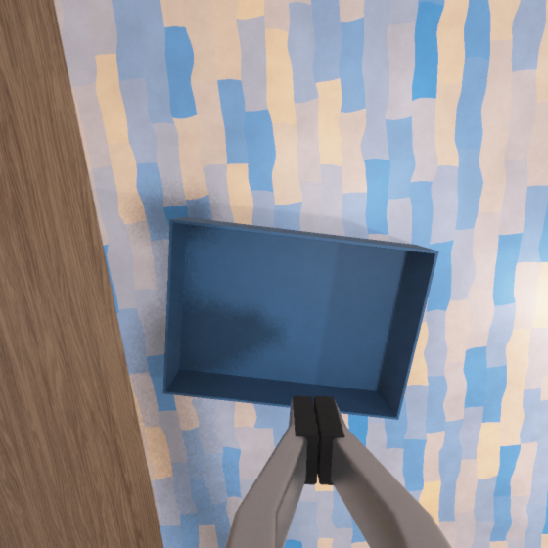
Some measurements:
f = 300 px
Along the camera's viewing axis, point (x=219, y=416) is 35 centimeters out.
The distance between the lens and point (x=215, y=69) is 27 centimeters.
A straight line from point (x=219, y=416) to the tray at (x=292, y=315) would be 15 centimeters long.
Going straight from point (x=215, y=69) to point (x=163, y=275) covers 20 centimeters.
The picture puts the tray at (x=292, y=315) at a depth of 32 centimeters.
